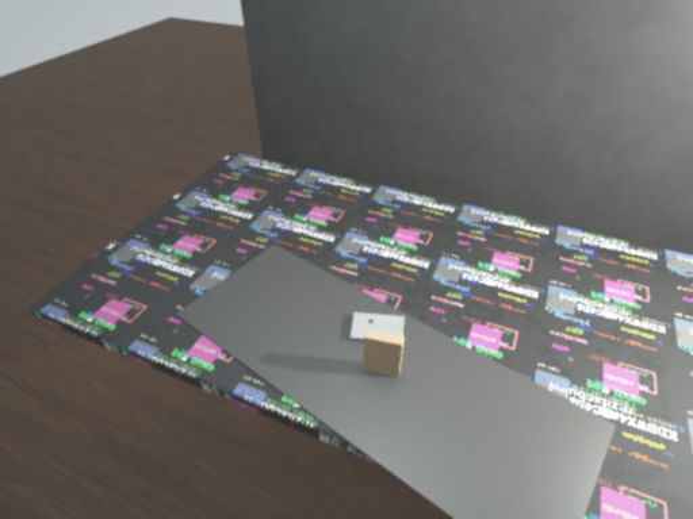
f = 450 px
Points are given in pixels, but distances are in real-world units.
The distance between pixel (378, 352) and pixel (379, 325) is 3.3 in.
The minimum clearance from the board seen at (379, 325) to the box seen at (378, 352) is 1.3 in.
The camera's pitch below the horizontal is 41°.
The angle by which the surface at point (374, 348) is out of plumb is 0°.
